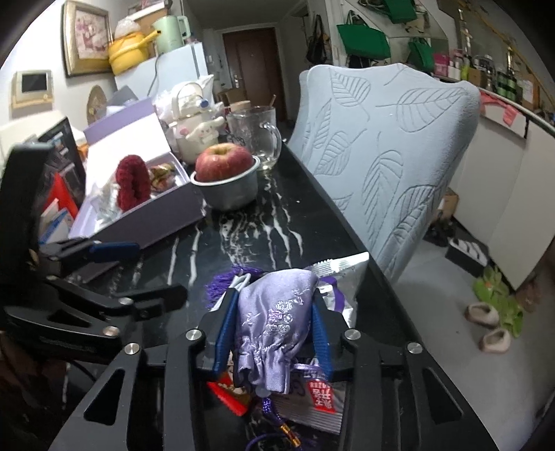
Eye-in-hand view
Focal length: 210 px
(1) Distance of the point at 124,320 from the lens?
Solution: 8.3 centimetres
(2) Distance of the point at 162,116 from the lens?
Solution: 44.9 centimetres
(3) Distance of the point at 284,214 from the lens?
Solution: 27.1 centimetres
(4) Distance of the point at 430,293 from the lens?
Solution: 85.3 centimetres
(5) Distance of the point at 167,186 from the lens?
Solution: 36.5 centimetres
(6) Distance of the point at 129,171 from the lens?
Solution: 28.4 centimetres
